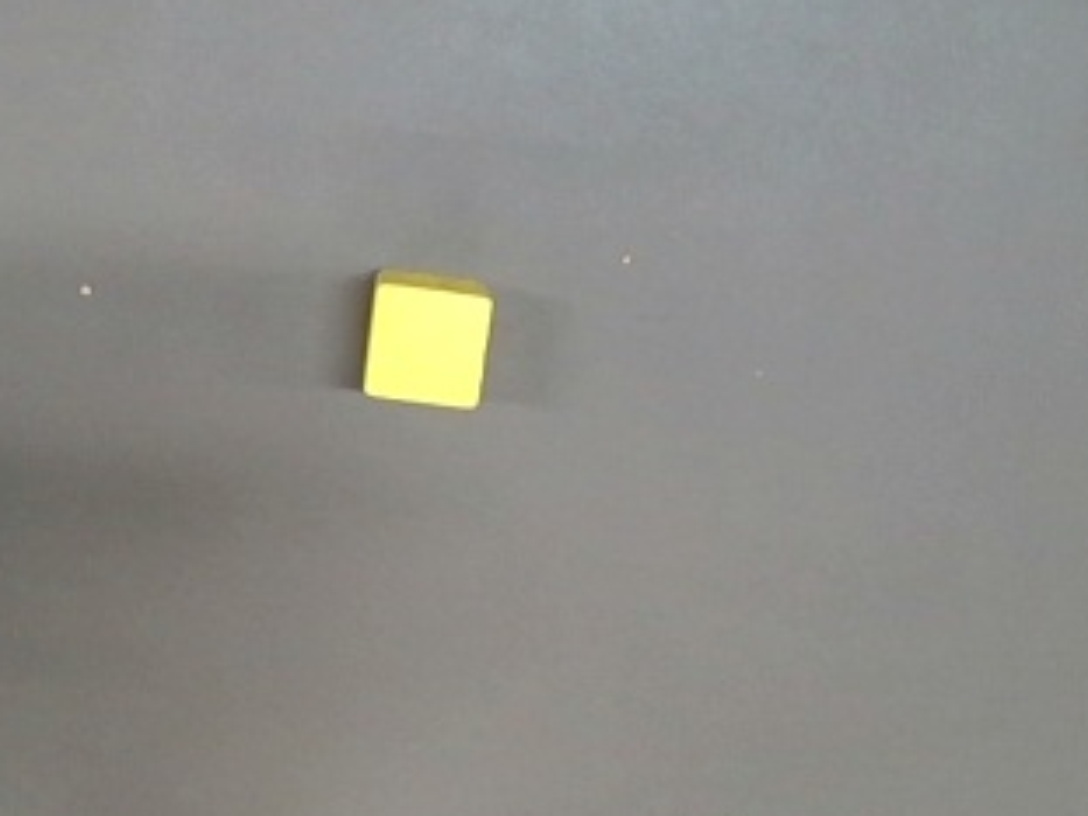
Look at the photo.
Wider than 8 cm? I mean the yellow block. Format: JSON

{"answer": false}

